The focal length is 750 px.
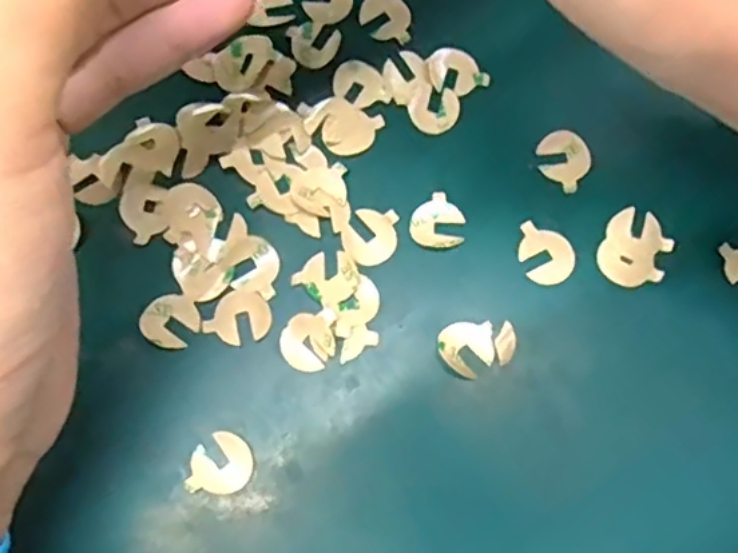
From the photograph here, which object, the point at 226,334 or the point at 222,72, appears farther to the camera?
the point at 222,72

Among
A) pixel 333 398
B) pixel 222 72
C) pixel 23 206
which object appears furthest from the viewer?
pixel 222 72

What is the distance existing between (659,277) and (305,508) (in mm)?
130

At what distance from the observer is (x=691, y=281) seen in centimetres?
23.5

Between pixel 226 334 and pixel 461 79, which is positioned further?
pixel 461 79

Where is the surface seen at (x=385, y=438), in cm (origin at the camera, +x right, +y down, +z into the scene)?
(0.5, 4.9, 22.4)

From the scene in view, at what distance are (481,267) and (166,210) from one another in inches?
4.01

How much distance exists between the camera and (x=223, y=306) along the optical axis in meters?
0.231

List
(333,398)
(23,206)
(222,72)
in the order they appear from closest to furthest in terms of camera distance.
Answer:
(23,206) → (333,398) → (222,72)

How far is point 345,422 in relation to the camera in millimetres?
224

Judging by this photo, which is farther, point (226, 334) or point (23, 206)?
point (226, 334)

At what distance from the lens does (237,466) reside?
0.219m

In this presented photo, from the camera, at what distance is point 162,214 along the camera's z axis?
23.8 centimetres

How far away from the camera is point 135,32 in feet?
0.576

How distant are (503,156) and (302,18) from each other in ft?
0.277

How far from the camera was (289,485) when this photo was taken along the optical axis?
0.219 m

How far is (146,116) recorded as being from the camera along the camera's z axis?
248 mm

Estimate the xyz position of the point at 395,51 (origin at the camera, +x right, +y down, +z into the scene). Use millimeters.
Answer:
(9, -77, 255)

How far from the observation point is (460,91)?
25.2 cm

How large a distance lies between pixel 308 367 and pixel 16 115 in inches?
4.84

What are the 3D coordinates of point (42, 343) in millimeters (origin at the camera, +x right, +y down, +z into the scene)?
(-61, 13, 140)

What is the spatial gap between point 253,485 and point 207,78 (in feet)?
0.438
